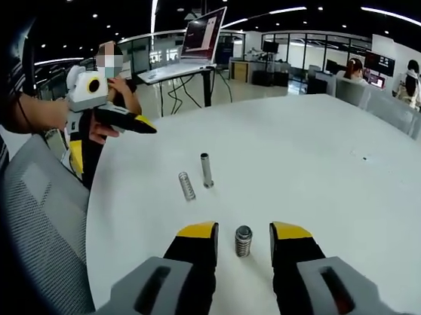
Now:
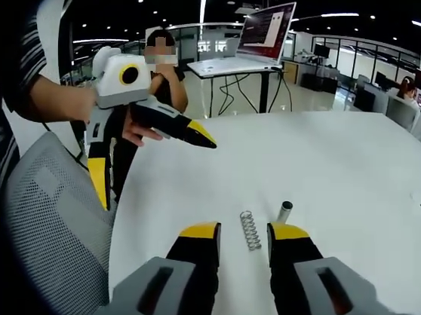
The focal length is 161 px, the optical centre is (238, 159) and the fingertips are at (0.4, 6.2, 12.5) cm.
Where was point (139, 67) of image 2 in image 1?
[100, 79]
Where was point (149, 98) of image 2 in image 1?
[107, 103]
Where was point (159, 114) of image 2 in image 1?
[115, 114]
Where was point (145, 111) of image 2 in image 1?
[104, 113]
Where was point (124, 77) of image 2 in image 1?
[90, 87]
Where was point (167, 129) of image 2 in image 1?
[121, 124]
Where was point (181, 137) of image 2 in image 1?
[131, 128]
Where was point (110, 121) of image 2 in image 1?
[81, 121]
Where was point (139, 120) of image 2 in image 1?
[101, 121]
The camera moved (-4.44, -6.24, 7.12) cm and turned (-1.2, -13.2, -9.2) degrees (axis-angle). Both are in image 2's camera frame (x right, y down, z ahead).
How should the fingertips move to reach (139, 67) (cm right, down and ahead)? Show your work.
In image 1: (100, 79)
Lens distortion: too large to triangulate
Estimated depth ≈ 14.1 cm
Right of the camera ≈ -11.7 cm
Down from the camera ≈ -11.0 cm
Offset = (right, down, depth) - fingertips = (-11.7, -11.0, 14.1) - (0.4, 6.2, 12.5) = (-12.1, -17.2, 1.6) cm
Is that point where the fingertips would close? no
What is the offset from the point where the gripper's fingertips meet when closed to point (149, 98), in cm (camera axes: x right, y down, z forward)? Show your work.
In image 1: (107, 103)
Lens distortion: too large to triangulate
Estimated depth ≈ 18.9 cm
Right of the camera ≈ -12.5 cm
Down from the camera ≈ -8.6 cm
Offset = (right, down, depth) - fingertips = (-12.5, -8.6, 18.9) - (0.4, 6.2, 12.5) = (-12.9, -14.8, 6.4) cm
Is that point where the fingertips would close? no
